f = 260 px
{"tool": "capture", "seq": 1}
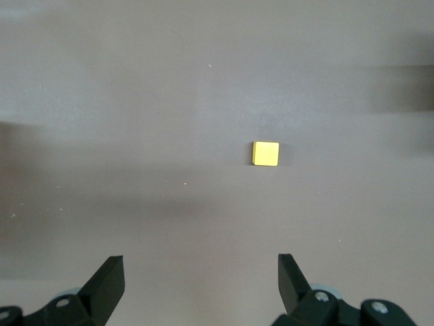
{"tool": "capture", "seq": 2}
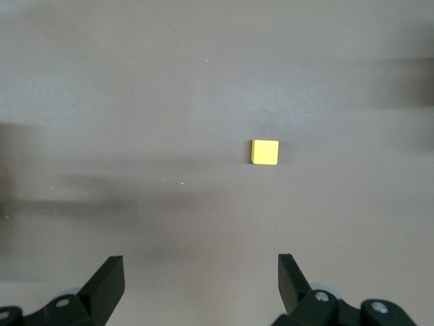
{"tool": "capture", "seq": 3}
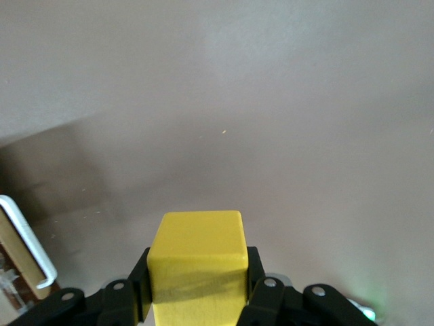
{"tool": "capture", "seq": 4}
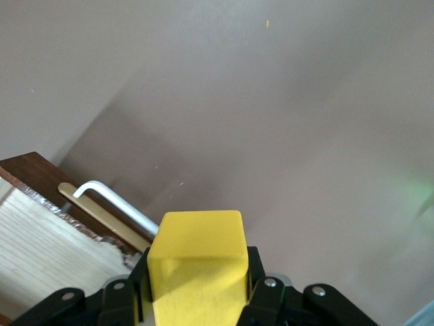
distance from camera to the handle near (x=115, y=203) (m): 0.336
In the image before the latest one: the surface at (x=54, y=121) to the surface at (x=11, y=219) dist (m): 0.187
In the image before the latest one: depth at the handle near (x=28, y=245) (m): 0.426
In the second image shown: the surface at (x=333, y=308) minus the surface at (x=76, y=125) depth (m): -0.495
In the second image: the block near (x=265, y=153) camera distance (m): 0.541
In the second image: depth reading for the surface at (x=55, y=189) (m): 0.614
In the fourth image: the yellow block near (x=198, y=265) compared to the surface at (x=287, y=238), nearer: yellow block near (x=198, y=265)
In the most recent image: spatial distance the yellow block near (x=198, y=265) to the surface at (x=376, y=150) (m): 0.503
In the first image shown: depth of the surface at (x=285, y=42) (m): 0.582
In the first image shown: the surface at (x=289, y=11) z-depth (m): 0.575
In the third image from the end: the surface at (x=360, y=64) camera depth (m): 0.559
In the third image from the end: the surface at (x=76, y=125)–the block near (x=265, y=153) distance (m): 0.427
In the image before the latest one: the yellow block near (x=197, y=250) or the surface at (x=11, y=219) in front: yellow block near (x=197, y=250)
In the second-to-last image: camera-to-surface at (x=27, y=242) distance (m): 0.399
